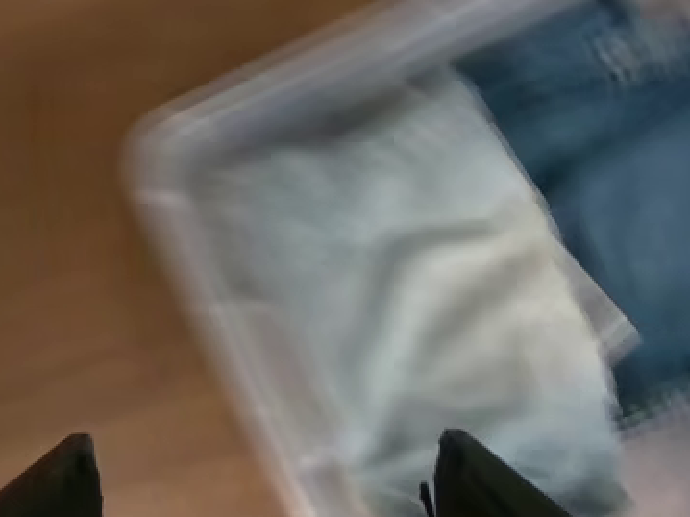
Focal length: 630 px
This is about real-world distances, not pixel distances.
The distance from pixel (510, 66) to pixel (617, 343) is 0.164 metres.
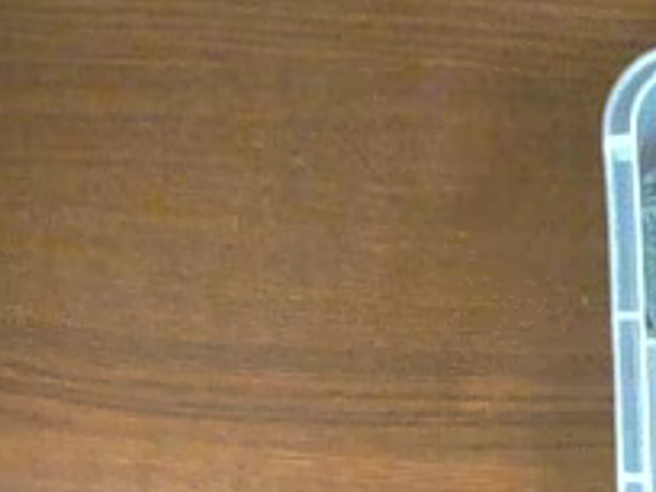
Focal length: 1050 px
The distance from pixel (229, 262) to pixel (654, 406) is 0.216 metres.
